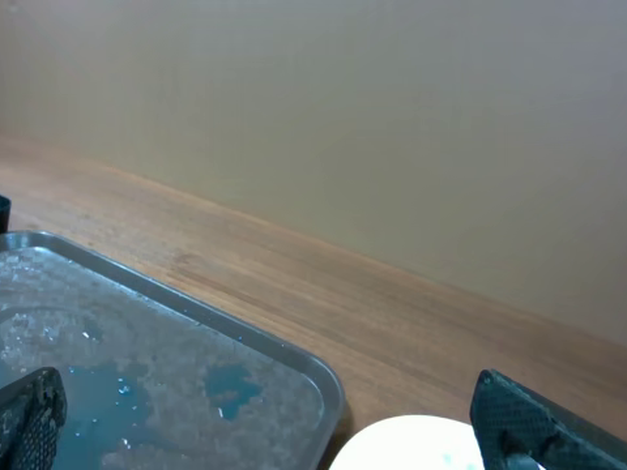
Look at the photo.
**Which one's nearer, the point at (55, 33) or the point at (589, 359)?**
The point at (589, 359).

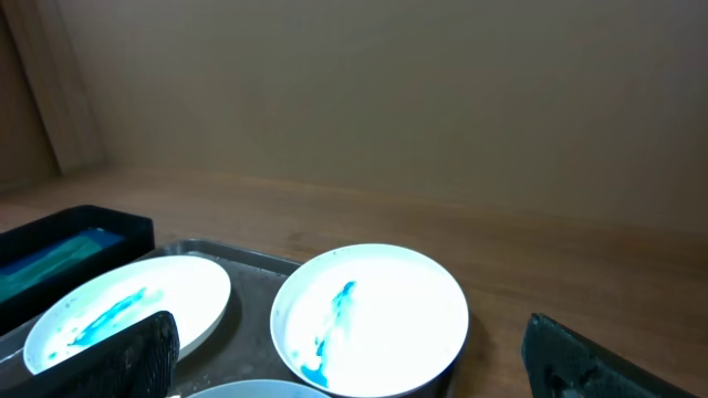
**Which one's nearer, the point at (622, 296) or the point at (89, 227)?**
The point at (622, 296).

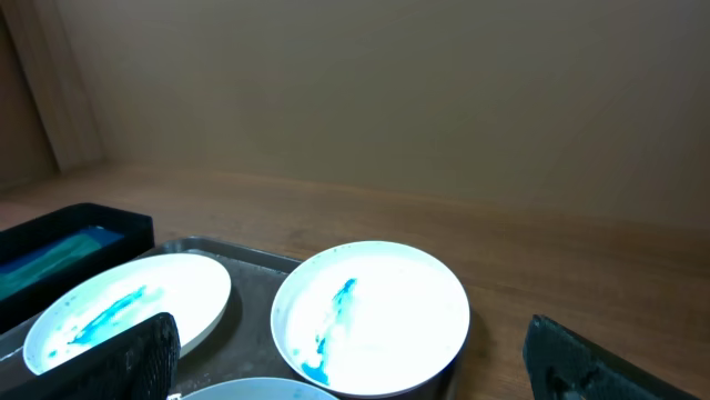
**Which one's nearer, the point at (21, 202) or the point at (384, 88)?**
The point at (384, 88).

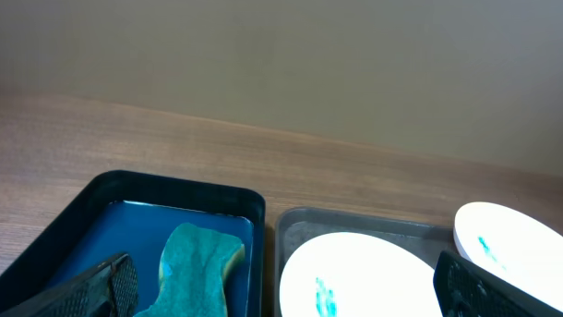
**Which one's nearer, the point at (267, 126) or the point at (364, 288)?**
The point at (364, 288).

